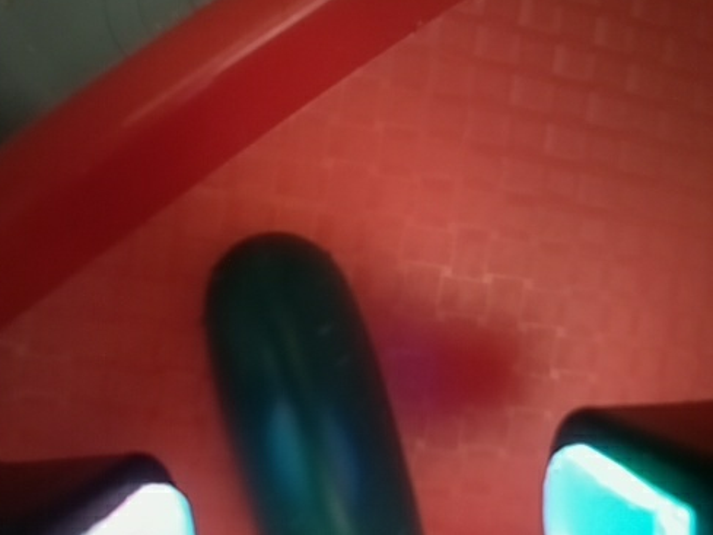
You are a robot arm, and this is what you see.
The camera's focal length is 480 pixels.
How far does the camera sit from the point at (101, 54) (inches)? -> 3.6 in
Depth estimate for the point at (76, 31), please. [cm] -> 9.1 cm
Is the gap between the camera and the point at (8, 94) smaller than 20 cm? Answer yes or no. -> yes
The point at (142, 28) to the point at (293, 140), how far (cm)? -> 3.5 cm
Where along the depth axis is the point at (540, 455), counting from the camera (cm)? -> 10.4 cm
